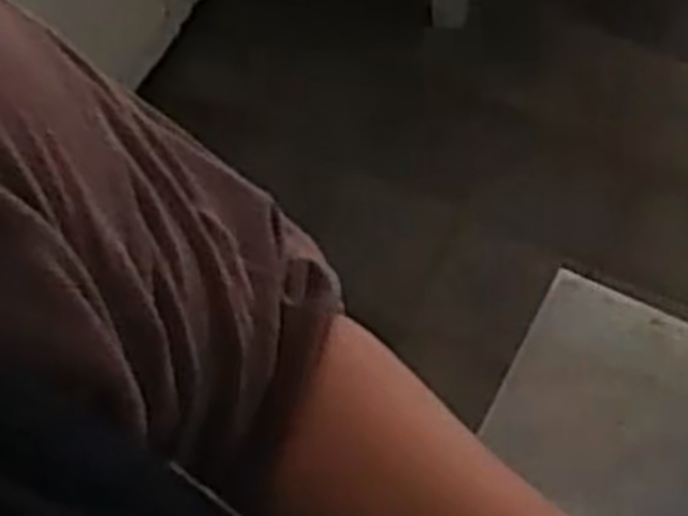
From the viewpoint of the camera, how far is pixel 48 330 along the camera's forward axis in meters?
0.251

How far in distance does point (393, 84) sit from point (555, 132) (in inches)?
10.34

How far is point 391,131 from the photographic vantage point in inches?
69.86

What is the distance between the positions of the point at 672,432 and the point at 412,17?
118.7 cm

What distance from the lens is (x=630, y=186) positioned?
1.726 m

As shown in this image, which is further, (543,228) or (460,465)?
(543,228)

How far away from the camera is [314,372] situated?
0.436 metres

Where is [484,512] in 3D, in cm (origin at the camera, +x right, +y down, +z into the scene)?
(5.1, 9.2, 40.6)

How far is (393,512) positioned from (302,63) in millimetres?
1443

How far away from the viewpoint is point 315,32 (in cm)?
182.3

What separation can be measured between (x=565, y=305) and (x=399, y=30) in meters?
1.087

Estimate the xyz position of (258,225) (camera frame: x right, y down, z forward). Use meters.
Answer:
(-0.032, -0.012, 0.434)

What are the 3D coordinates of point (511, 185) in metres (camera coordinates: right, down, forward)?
(0.257, -0.111, 1.734)

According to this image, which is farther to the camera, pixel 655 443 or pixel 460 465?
pixel 655 443

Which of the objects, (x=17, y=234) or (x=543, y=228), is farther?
(x=543, y=228)

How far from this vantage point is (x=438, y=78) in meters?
1.793

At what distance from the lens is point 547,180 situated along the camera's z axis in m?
1.732

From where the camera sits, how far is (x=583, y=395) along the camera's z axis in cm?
76.3

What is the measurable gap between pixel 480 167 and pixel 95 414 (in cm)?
152.1

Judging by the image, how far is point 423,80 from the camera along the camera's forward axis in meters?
1.794

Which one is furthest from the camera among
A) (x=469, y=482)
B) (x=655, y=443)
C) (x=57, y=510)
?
(x=655, y=443)

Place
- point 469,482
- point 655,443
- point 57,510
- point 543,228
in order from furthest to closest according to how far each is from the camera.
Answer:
point 543,228
point 655,443
point 469,482
point 57,510

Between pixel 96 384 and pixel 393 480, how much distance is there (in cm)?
18.0
